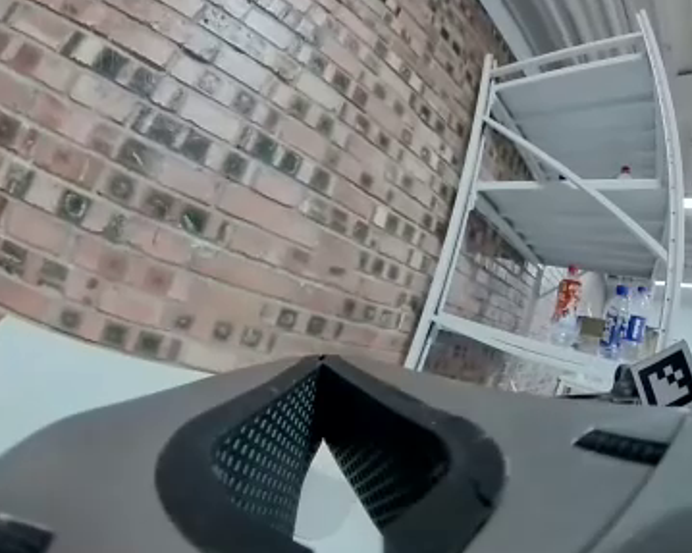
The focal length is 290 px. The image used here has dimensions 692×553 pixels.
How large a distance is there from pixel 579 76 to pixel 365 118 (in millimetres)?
770

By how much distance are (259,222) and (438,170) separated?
23.51 inches

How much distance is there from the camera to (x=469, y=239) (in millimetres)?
1026

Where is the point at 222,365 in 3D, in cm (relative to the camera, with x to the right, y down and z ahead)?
(-24.4, 18.8, 57.0)

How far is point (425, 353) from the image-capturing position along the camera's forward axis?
2.869 ft

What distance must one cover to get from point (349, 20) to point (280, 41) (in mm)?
232

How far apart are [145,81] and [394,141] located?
23.79 inches

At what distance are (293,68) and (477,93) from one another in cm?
80.3

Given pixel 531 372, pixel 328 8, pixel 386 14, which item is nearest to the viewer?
pixel 328 8

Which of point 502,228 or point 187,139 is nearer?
point 187,139

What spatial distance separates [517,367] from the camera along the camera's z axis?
1.721 metres

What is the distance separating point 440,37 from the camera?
2.494 ft

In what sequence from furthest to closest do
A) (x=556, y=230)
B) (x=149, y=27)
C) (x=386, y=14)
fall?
(x=556, y=230) → (x=386, y=14) → (x=149, y=27)

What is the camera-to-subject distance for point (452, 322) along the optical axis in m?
0.831

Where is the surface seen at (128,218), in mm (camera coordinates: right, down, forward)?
(-363, -80, 405)

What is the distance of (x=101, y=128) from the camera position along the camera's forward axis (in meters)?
0.337

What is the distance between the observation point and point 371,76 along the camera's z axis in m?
0.628

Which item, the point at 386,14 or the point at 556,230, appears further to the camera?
the point at 556,230

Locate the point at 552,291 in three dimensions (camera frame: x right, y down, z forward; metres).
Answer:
(1.218, 0.143, 1.583)

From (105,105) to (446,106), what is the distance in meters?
0.941

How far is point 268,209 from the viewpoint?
55.4cm

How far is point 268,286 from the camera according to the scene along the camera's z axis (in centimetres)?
59.3
